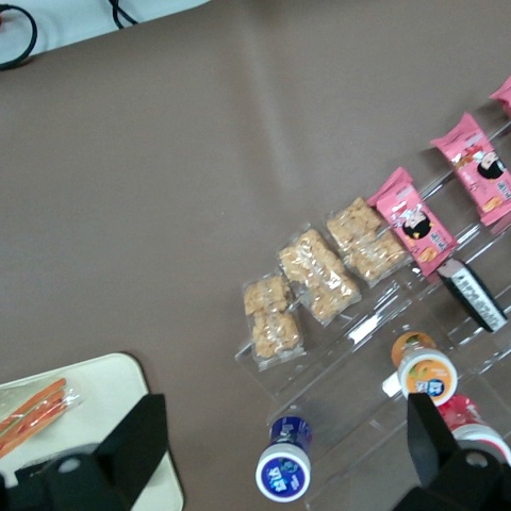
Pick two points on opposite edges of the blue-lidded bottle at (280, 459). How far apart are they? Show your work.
Physical size ≈ 5.2 cm
Opposite edges: (259, 459), (310, 459)
Size in the image = 310 − 259 = 51 px
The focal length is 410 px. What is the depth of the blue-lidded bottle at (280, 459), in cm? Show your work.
Distance from the camera = focal length × physical size / size in the image = 410 × 5.2 / 51 = 41.8 cm
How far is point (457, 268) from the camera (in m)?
0.416
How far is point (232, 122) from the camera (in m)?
0.555
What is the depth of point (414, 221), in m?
0.487
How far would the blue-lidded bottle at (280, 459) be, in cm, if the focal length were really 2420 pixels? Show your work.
Distance from the camera = focal length × physical size / size in the image = 2420 × 5.2 / 51 = 246.7 cm
